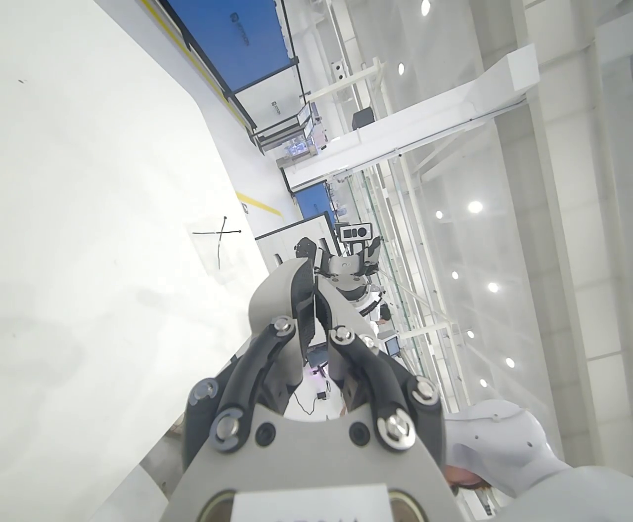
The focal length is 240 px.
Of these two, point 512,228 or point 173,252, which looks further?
point 512,228

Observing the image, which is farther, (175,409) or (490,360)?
(490,360)

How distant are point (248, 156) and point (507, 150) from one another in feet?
10.674

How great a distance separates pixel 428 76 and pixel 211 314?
4.698 meters

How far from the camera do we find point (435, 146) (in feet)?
12.508

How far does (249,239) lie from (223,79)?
2.727 metres

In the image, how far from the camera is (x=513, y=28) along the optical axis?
2224 millimetres

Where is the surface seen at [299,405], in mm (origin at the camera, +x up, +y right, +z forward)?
(-1302, -144, 2227)

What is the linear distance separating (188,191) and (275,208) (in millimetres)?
2950

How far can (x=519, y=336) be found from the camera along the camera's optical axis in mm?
3297

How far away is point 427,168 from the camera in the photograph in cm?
423.4

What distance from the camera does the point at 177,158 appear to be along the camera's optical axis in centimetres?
39.3

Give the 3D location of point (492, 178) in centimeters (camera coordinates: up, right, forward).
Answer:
(133.8, 244.3, 301.7)

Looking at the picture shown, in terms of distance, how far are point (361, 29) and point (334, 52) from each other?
0.602 m

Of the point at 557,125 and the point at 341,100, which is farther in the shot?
the point at 341,100

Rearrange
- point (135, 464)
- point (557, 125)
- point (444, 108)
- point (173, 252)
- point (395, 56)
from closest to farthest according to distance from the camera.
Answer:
point (135, 464)
point (173, 252)
point (557, 125)
point (444, 108)
point (395, 56)

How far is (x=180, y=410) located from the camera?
245 millimetres

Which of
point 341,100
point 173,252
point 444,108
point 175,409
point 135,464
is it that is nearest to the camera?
point 135,464

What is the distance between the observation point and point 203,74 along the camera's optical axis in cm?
207.4

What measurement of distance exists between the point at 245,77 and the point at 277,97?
0.570 metres

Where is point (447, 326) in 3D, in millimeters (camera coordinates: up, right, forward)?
(-1049, 2778, 4626)

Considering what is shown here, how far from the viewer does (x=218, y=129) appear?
2.060 metres

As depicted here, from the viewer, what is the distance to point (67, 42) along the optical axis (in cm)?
23.8
